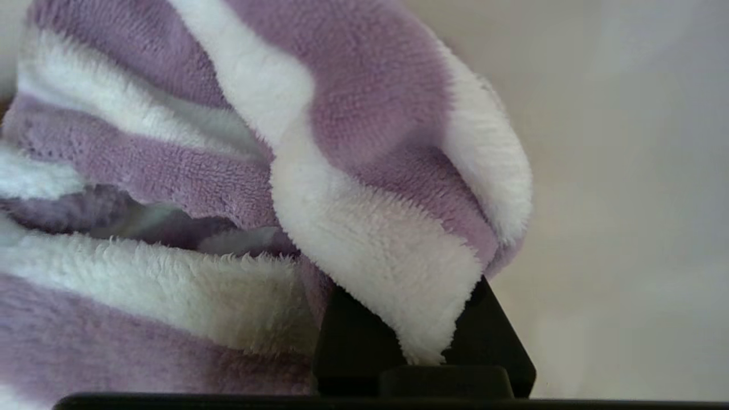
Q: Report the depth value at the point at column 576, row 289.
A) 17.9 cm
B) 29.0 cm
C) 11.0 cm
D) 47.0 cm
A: A
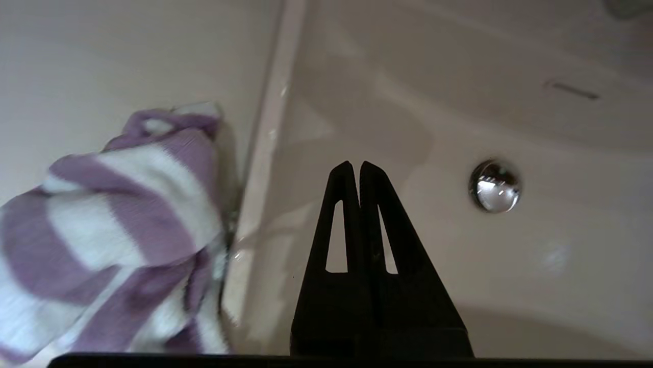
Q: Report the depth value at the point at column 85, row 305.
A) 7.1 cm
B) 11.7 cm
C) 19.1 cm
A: C
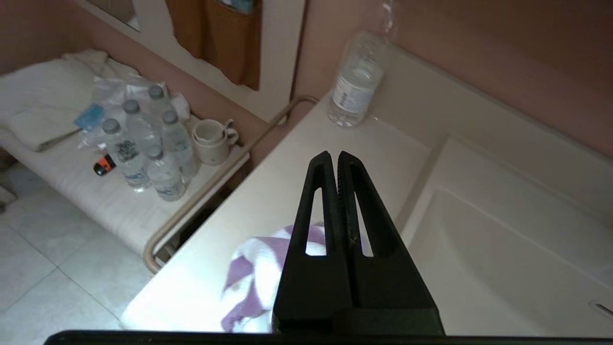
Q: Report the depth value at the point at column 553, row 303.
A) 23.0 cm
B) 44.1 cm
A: B
